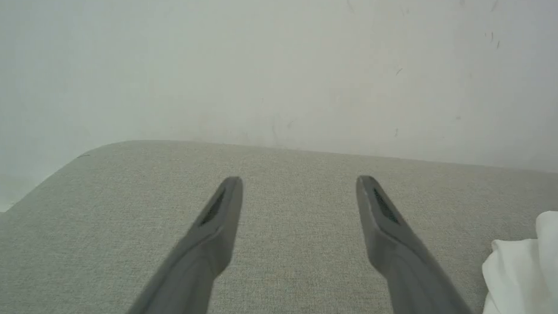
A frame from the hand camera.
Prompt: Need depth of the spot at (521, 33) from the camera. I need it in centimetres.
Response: Maybe 49.4 cm.

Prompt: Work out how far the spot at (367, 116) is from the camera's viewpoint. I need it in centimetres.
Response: The camera is 59.9 cm from the spot at (367, 116).

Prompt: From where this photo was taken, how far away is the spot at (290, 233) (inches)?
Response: About 11.6 in from the camera.

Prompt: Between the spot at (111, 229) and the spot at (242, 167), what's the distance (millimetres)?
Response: Close to 164 mm.

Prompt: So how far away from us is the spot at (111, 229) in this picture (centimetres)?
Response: Depth: 30.4 cm.

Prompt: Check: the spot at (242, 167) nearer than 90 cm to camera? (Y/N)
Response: Y.

